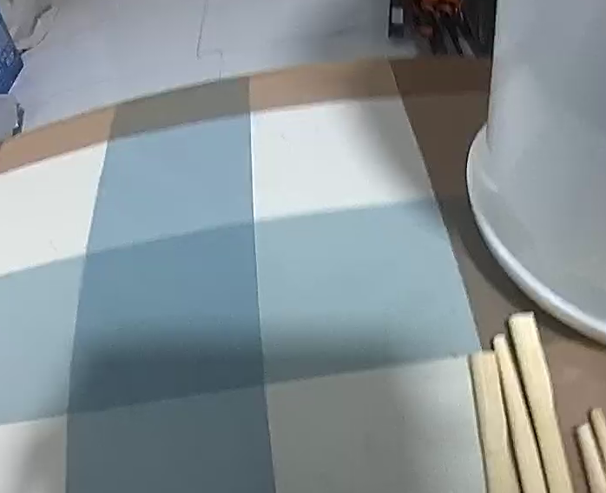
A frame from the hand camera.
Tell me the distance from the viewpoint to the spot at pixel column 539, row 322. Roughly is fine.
15 centimeters from the camera.
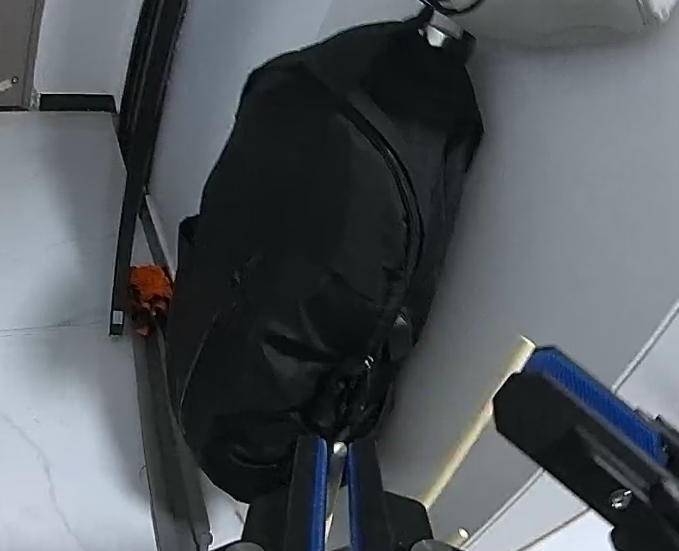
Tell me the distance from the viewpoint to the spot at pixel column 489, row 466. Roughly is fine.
40 centimeters from the camera.
